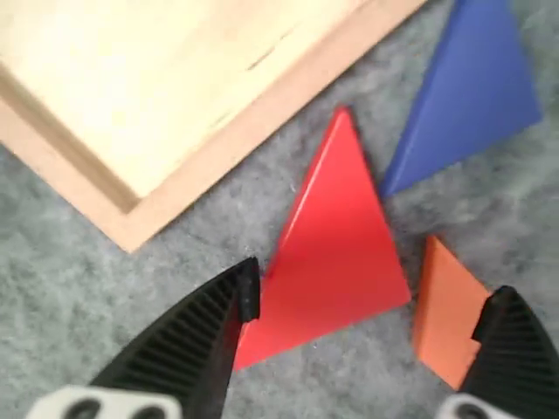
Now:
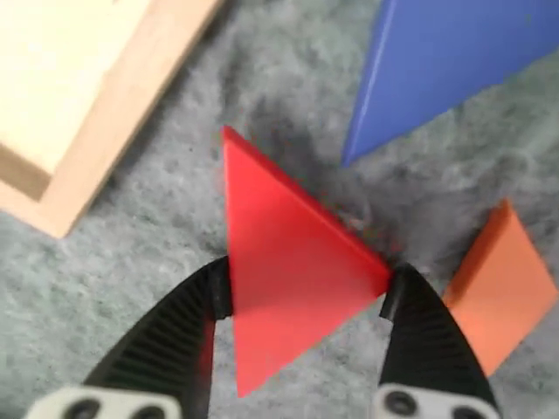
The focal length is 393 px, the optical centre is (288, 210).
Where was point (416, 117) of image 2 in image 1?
[440, 163]
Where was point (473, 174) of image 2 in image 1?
[474, 210]
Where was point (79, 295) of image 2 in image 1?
[102, 319]
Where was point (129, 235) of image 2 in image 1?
[180, 253]
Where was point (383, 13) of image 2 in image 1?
[425, 90]
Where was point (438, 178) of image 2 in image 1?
[448, 213]
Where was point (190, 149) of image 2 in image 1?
[257, 178]
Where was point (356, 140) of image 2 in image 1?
[397, 176]
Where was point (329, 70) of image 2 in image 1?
[379, 126]
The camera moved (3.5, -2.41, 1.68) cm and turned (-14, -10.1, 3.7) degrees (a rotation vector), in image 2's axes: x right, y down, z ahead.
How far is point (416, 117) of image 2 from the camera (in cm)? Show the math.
In image 1: (440, 163)
Lens distortion: small
With the camera's turn undone = (440, 163) rotated by (14, 10.1, -3.7) degrees = (534, 36)
Parallax in x = 534 − 416 = 118 px
Pixels from centre = 534 − 288 = 246 px
Depth = (focal length × move right − pixels from centre × move ahead) ÷ parallax = (393 × 3.5 − 246 × 1.68) ÷ 118 = (1375.5 − 413.28) ÷ 118 = 962.22 ÷ 118 = 8.2 cm
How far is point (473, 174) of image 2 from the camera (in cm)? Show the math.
In image 1: (474, 210)
Lens distortion: small
With the camera's turn undone = (474, 210) rotated by (14, 10.1, -3.7) degrees = (573, 90)
Parallax in x = 573 − 473 = 100 px
Pixels from centre = 573 − 288 = 285 px
Depth = (focal length × move right − pixels from centre × move ahead) ÷ parallax = (393 × 3.5 − 285 × 1.68) ÷ 100 = (1375.5 − 478.8) ÷ 100 = 896.7 ÷ 100 = 9.0 cm
